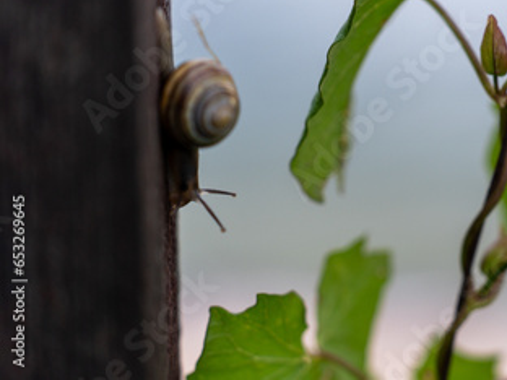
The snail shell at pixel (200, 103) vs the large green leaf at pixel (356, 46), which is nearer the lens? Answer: The snail shell.
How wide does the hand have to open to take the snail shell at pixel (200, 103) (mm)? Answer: 19 millimeters.
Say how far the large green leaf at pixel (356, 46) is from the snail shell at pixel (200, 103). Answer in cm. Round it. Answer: 6 centimeters.
